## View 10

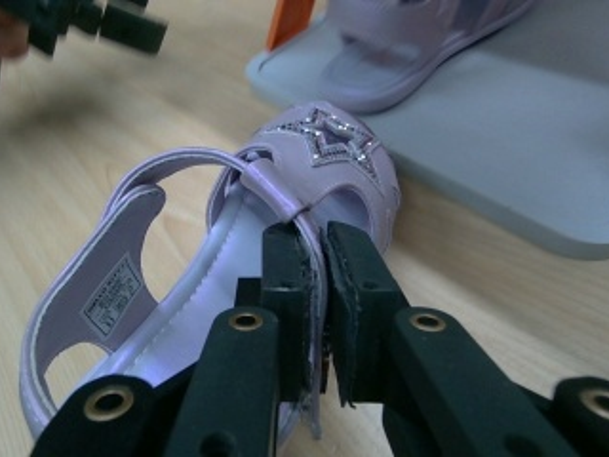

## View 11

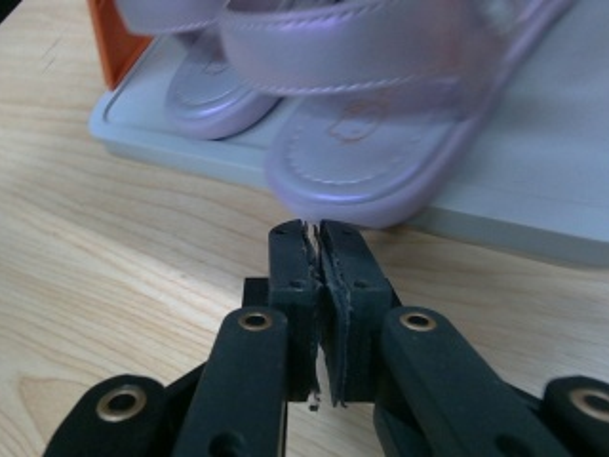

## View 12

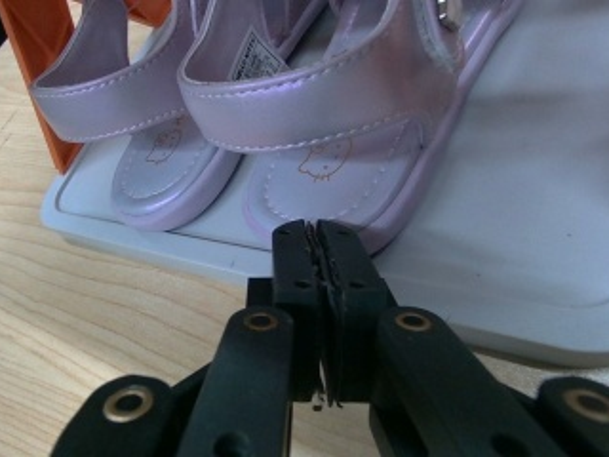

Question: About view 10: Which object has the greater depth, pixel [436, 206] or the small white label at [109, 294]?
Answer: Pixel [436, 206].

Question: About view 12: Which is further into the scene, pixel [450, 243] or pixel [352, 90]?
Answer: Pixel [450, 243].

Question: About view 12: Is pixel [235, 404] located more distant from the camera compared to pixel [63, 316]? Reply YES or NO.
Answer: NO.

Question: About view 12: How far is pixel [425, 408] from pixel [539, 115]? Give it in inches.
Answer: Approximately 3.9 in.

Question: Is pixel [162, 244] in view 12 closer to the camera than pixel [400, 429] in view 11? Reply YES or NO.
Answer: NO.

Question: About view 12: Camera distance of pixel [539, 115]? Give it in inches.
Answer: Approximately 4.7 in.

